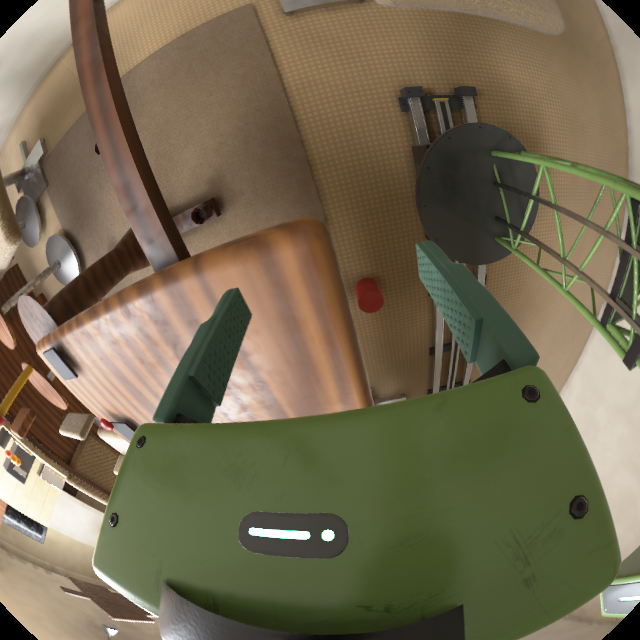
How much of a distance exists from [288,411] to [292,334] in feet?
0.563

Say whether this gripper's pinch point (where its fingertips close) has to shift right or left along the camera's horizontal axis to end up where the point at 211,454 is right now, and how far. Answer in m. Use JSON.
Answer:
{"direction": "left", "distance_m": 0.028}

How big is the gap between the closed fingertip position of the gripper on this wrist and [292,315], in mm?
151

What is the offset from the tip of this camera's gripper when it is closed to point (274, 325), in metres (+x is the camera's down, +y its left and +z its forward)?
(0.029, 0.058, 0.155)

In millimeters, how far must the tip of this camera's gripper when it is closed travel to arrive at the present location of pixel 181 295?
213

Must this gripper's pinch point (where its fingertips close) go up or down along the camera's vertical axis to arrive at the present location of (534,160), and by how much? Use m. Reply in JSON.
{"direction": "up", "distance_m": 0.362}

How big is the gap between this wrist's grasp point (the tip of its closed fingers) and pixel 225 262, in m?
0.154

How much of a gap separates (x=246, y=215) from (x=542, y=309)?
1739 millimetres

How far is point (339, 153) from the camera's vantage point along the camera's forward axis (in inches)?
31.46

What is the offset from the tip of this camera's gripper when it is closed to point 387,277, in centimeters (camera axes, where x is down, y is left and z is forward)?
(-16.7, -29.7, 96.5)

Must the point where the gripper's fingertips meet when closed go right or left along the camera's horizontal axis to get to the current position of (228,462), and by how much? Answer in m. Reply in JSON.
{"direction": "left", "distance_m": 0.023}

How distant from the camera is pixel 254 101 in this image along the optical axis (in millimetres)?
660

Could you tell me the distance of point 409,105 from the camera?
0.644 meters

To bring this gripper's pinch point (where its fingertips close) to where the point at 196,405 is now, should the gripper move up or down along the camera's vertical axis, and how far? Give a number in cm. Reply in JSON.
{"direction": "down", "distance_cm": 5.8}

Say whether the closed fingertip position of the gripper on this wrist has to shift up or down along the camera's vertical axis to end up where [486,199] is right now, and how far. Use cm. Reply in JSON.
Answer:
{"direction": "up", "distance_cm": 36.0}

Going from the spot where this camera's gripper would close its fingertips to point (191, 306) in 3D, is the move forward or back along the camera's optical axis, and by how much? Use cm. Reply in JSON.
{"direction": "forward", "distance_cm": 13.9}

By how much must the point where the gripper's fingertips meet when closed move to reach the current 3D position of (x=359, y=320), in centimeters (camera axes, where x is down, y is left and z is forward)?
(2.5, -19.0, 111.2)

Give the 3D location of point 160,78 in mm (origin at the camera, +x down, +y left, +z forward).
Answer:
(-946, 625, 540)

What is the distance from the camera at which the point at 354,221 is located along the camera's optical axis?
3.154 ft

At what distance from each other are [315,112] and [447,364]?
1500mm
